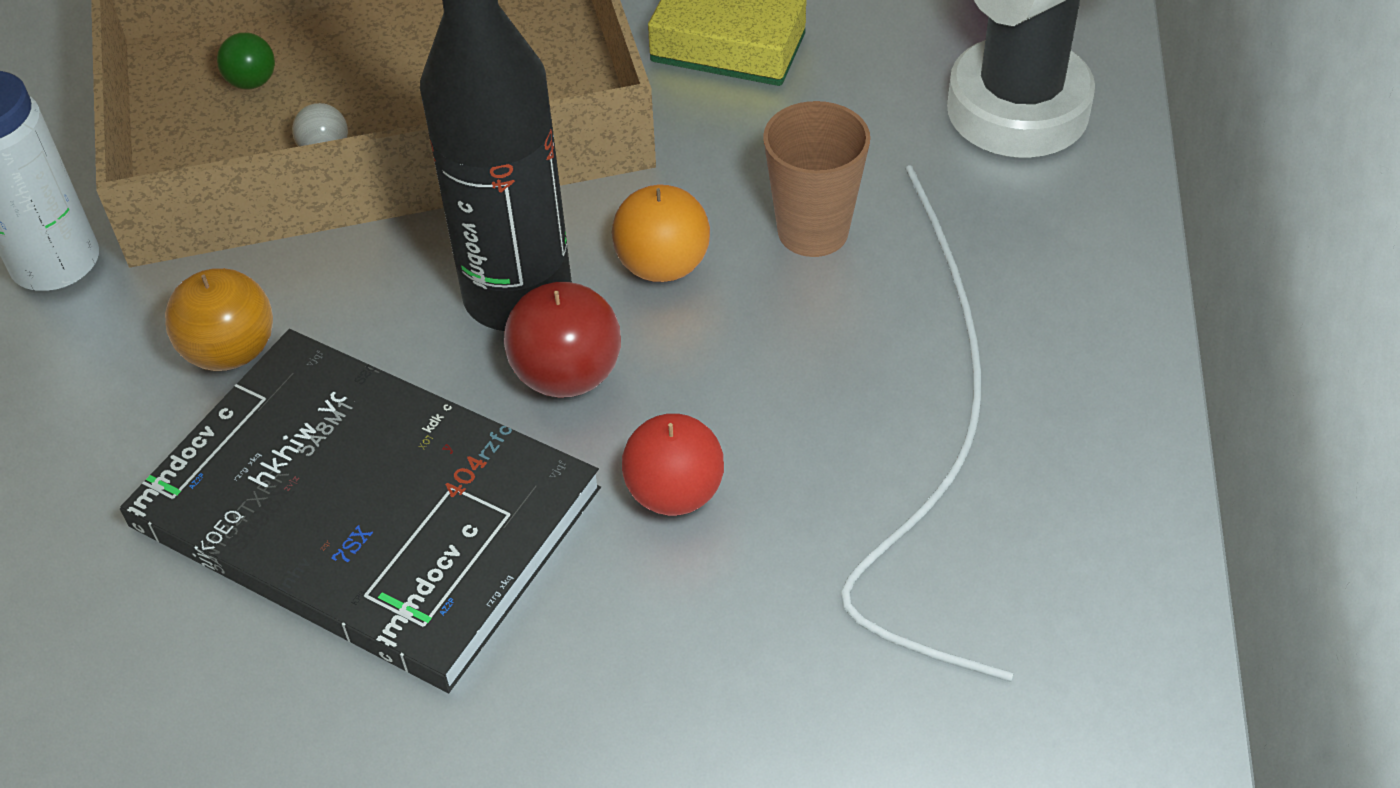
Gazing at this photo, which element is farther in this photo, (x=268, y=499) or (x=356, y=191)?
(x=356, y=191)

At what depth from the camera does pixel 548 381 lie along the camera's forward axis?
1045mm

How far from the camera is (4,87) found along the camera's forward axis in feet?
3.474

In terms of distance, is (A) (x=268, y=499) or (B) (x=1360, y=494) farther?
(A) (x=268, y=499)

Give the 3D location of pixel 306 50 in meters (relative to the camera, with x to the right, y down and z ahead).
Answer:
(-0.310, -0.270, 1.308)

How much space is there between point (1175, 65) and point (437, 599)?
3.026 feet

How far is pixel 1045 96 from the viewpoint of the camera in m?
1.197

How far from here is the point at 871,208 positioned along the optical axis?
1186mm

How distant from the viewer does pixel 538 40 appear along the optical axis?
1.309 meters

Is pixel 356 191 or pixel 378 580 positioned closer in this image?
pixel 378 580

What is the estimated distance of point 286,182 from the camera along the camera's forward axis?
1144 millimetres

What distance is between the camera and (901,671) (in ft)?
3.114

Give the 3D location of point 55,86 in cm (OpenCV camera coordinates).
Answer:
(-50.1, -23.9, 129.3)

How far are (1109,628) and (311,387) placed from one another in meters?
0.517

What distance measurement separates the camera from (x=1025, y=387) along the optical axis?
3.538 ft

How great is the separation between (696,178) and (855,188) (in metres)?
0.144

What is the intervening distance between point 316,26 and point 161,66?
124 mm

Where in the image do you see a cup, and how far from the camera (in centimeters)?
(815,195), 110.0 centimeters
